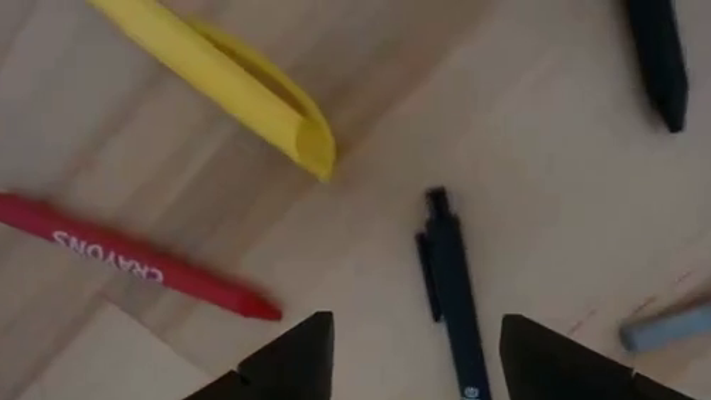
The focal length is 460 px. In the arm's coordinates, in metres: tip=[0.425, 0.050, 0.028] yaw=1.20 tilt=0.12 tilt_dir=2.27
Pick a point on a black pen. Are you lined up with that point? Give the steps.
Black pen: pixel (666, 80)
Spot straight below the gripper: (408, 291)
Error right in the picture ≈ 0.068 m
Error up in the picture ≈ 0.062 m
Picture right, in the arm's axes = (cos(yaw), sin(yaw)) = (cos(1.20), sin(1.20)) = (0.362, 0.932)
Picture up, in the arm's axes = (-sin(yaw), cos(yaw)) = (-0.932, 0.362)
Move = error right × picture right + error up × picture up = 0.068 × (0.362, 0.932) + 0.062 × (-0.932, 0.362) = (-0.033, 0.086) m
Target = tip + move = (0.425, 0.050) + (-0.033, 0.086) = (0.392, 0.136) m
Distance to move = √((-0.033)² + 0.086²) = 0.092 m
Lined up (within 0.02 m)? 0.092 ≥ 0.02, so no
